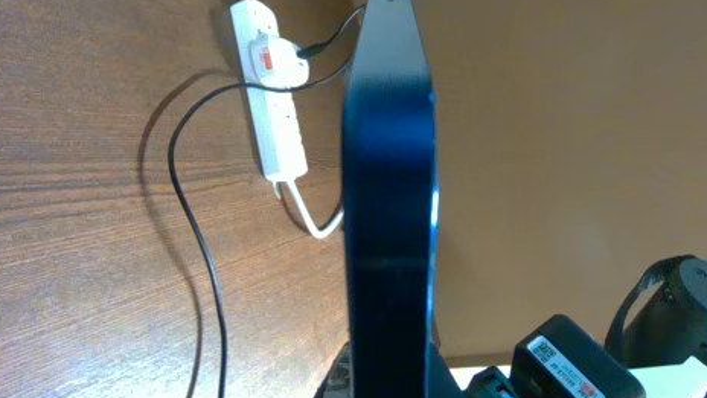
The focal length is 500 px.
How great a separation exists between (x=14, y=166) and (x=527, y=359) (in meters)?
0.318

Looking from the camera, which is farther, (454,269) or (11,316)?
(454,269)

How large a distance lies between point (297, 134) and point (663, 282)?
1.417 feet

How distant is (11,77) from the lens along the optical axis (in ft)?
1.089

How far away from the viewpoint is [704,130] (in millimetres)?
726

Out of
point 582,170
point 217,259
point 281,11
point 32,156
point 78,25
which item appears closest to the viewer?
point 32,156

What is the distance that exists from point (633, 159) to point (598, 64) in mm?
166

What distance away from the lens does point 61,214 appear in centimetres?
34.2

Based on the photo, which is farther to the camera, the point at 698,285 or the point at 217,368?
the point at 217,368

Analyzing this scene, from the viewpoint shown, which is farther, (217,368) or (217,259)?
(217,259)

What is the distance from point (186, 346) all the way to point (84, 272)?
0.339ft

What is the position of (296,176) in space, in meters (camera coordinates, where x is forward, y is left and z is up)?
(0.574, 0.064, 0.026)

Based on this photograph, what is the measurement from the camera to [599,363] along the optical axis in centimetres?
16.9

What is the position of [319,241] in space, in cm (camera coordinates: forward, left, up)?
(62.7, 4.1, -5.3)

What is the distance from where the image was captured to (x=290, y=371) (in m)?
0.517

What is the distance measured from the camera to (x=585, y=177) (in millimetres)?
806

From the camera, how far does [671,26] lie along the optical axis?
2.405 ft

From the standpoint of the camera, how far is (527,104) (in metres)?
0.833

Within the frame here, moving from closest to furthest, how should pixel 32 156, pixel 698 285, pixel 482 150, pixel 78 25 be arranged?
pixel 698 285 < pixel 32 156 < pixel 78 25 < pixel 482 150

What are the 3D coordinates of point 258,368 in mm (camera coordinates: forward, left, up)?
(476, 88, -159)

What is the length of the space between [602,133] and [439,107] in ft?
0.933

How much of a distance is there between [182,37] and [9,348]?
12.08 inches

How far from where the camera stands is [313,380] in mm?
549
